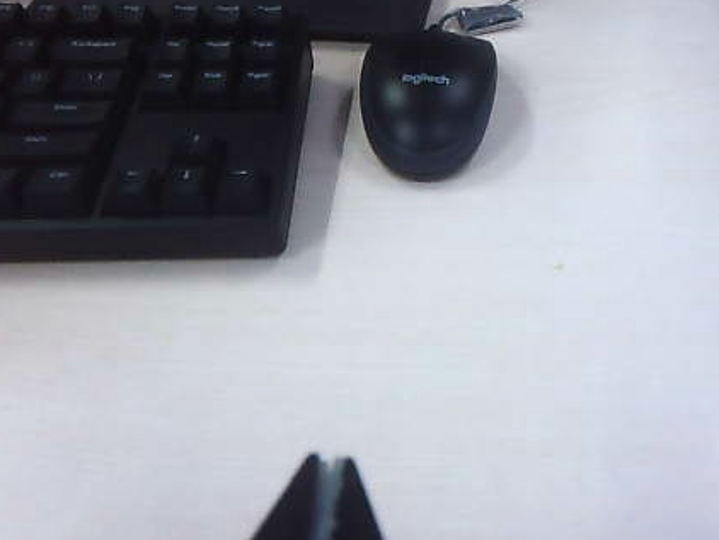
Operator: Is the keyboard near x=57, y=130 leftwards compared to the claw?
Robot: yes
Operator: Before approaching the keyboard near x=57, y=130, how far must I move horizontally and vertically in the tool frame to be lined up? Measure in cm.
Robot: left: 12.8 cm; down: 5.8 cm
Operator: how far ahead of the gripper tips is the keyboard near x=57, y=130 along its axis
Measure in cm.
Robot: 20.3 cm
